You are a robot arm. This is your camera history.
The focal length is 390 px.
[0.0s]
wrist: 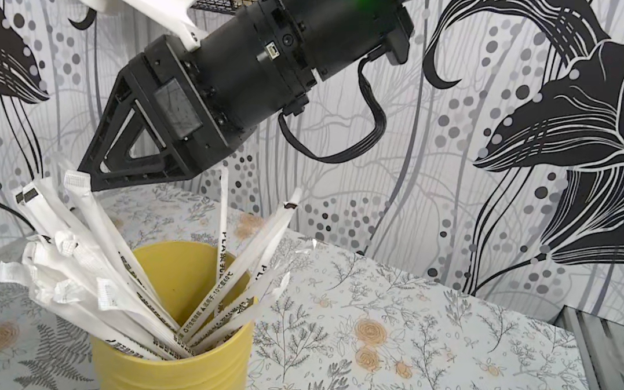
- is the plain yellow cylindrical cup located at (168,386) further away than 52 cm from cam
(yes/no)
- No
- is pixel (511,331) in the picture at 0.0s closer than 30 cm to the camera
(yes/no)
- No
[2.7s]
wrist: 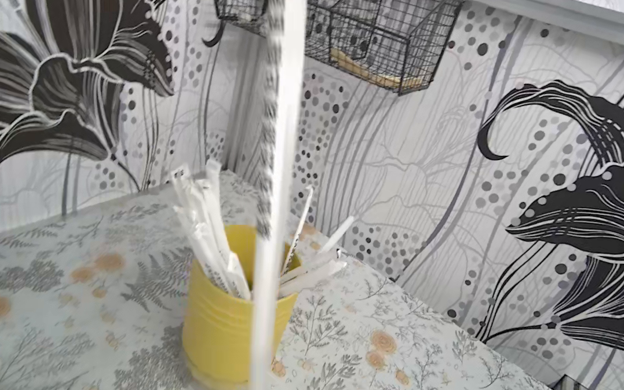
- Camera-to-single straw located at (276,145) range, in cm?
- 12.2 cm
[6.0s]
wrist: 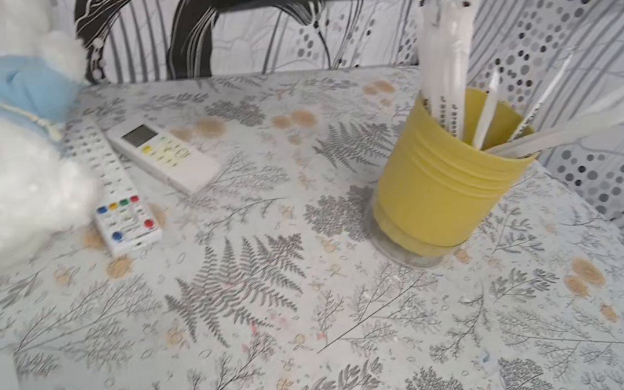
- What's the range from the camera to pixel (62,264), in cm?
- 32.3 cm
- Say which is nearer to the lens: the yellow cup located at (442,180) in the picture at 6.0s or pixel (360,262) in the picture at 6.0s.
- The yellow cup located at (442,180) in the picture at 6.0s
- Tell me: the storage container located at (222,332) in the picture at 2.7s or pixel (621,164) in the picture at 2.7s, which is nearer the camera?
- The storage container located at (222,332) in the picture at 2.7s
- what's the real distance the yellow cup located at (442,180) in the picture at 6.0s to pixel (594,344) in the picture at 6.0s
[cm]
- 25.3 cm
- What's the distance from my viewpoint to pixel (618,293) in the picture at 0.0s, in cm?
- 56.8 cm
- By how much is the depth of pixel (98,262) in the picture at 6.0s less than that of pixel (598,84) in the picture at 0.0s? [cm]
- 15.3 cm
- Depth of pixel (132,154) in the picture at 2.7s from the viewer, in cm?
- 68.3 cm
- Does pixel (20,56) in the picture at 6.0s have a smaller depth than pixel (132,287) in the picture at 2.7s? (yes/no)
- Yes
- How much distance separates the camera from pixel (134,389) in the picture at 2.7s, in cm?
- 40.8 cm
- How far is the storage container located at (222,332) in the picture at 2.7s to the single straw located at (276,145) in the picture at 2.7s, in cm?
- 29.2 cm
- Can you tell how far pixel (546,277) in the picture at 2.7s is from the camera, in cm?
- 64.2 cm
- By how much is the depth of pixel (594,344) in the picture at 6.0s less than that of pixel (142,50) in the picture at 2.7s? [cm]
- 16.9 cm
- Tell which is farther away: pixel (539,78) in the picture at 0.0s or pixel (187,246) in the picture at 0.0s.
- Pixel (539,78) in the picture at 0.0s
